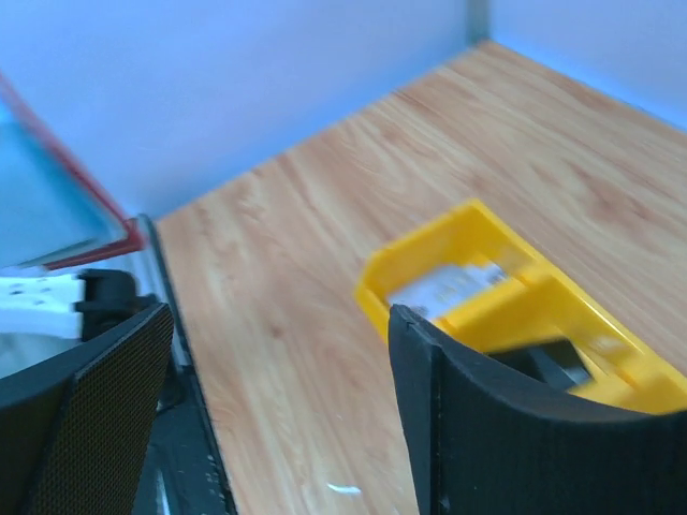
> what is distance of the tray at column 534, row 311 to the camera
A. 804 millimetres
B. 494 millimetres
B
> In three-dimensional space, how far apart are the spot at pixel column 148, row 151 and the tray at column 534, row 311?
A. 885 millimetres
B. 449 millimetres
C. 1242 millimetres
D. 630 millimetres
D
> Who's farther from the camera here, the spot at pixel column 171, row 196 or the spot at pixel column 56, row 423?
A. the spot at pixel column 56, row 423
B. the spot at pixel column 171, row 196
B
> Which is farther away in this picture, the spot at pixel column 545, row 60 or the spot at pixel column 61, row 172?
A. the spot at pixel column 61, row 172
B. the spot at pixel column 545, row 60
B
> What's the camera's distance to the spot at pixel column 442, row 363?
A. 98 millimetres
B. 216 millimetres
A
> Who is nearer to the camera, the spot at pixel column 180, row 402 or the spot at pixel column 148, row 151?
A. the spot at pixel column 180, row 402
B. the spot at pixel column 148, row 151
A
